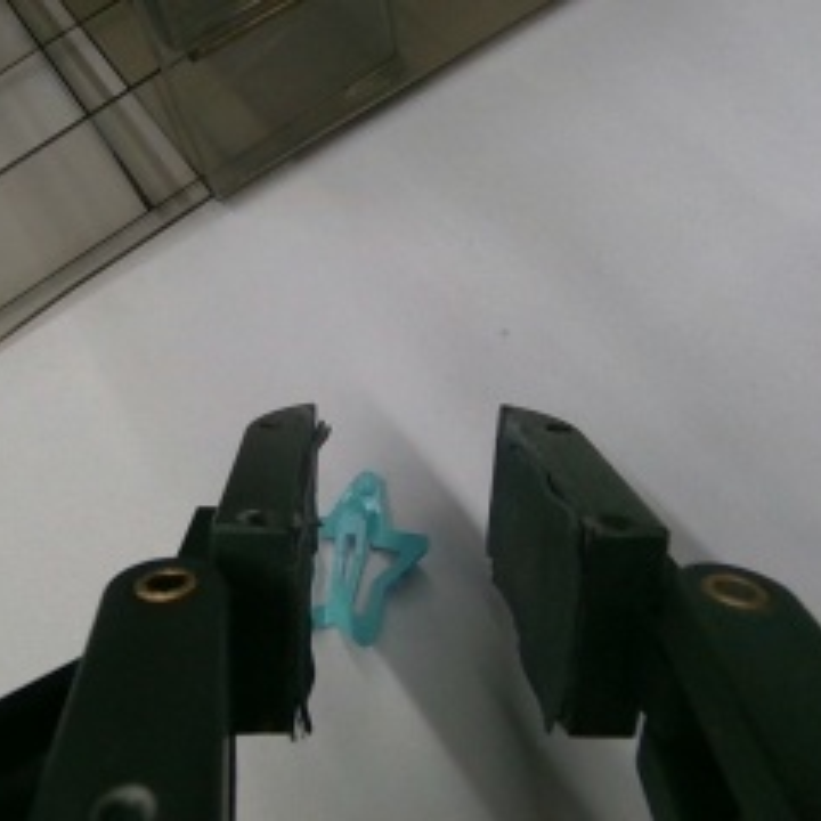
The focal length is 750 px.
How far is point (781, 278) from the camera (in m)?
0.13
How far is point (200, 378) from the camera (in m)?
0.14
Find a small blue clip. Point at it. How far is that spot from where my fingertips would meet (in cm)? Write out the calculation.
Where the fingertips would meet: pixel (389, 453), depth ≈ 11.2 cm
Small blue clip: pixel (360, 531), depth ≈ 12.0 cm
Forward = object depth - fingertip depth = 12.0 - 11.2 = 0.8 cm
Right of the fingertips ≈ -0.4 cm
Down from the fingertips ≈ 1.3 cm
Straight-line distance = √(forward² + right² + down²) = √(0.8² + (-0.4)² + 1.3²) = 1.6 cm
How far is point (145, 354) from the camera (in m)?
0.15
